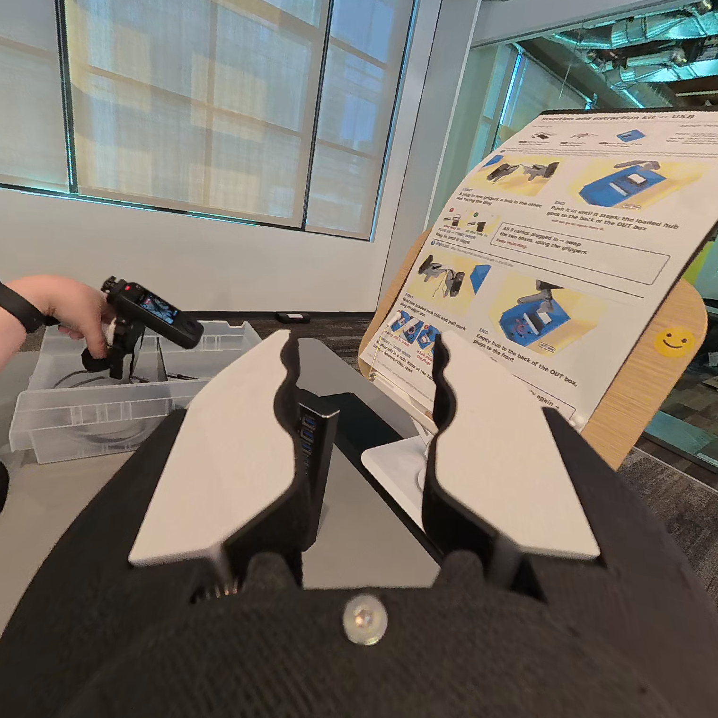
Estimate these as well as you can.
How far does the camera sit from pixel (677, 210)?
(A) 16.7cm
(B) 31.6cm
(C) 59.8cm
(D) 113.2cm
(B) 31.6cm

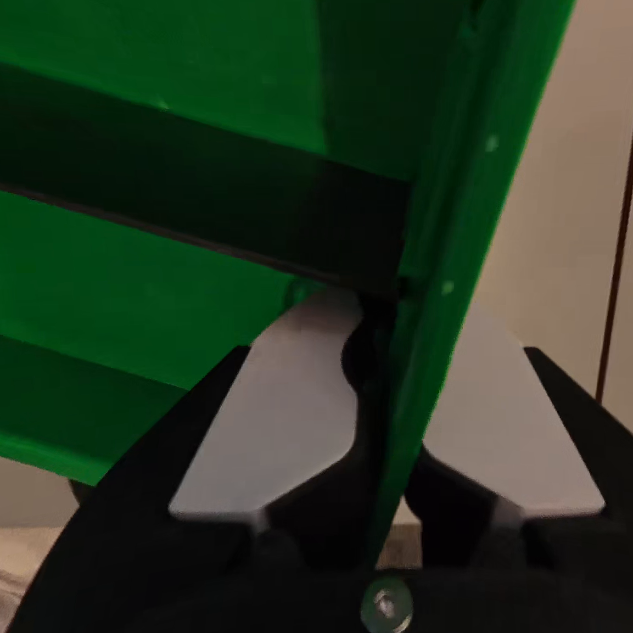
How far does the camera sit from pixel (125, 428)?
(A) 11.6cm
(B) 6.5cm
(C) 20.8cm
(C) 20.8cm

